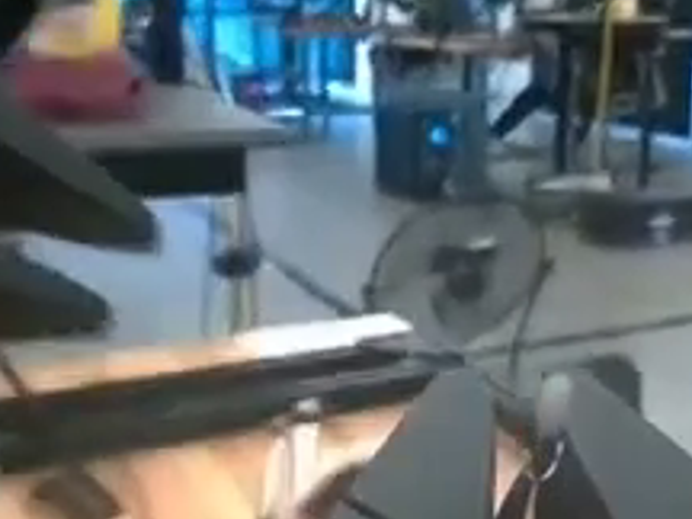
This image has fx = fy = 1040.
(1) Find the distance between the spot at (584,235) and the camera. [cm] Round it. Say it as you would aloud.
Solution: Four hundred forty-one centimetres
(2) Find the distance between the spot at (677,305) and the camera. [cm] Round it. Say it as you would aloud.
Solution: Three hundred fifty-nine centimetres
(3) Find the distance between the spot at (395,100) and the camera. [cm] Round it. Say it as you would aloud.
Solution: Four hundred ninety centimetres
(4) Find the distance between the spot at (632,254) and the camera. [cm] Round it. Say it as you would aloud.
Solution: Four hundred twenty-two centimetres
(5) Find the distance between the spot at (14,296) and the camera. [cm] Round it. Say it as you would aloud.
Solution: Twenty-one centimetres
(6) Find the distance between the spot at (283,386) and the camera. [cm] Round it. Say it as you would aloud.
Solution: Seventy centimetres
